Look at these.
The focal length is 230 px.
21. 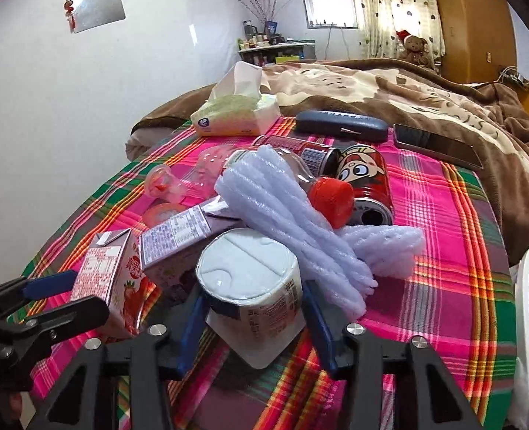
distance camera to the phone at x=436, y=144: 26 centimeters
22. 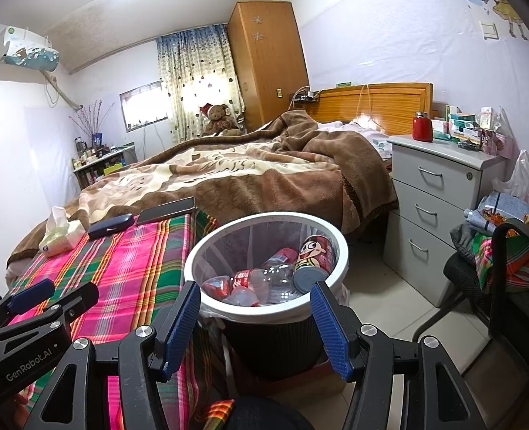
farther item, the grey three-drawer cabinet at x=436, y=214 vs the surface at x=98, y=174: The surface at x=98, y=174
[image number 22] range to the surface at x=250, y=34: 162 centimeters
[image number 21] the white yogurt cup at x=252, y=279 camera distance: 10 centimeters
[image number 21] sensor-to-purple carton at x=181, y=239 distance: 13 centimeters
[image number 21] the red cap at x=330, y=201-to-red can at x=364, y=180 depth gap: 3 centimeters
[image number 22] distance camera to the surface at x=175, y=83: 220 centimeters
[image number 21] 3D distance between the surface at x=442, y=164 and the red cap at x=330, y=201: 24 centimeters
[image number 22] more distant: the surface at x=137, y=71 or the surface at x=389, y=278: The surface at x=137, y=71
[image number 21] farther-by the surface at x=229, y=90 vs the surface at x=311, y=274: 24 centimeters
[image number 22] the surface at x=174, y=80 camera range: 219 centimeters
